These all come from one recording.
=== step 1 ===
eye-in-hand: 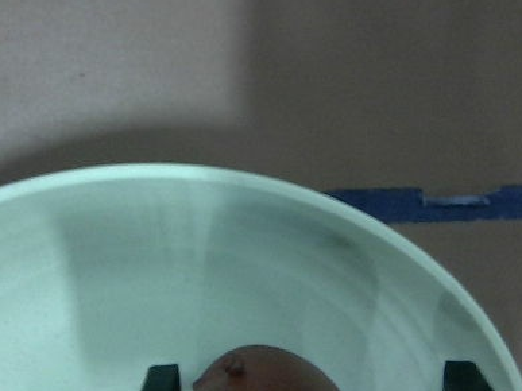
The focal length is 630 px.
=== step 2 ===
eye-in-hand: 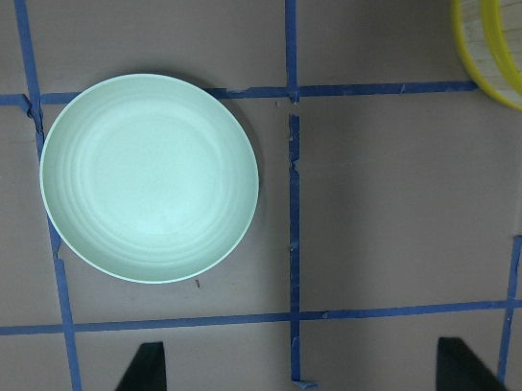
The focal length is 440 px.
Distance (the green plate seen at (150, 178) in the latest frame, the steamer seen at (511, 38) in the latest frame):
33.0 cm
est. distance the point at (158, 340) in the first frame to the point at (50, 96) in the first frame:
6.8 cm
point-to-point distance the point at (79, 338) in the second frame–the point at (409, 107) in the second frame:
41.9 cm
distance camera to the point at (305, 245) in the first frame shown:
15.6 cm
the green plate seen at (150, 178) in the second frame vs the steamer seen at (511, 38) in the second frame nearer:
The steamer
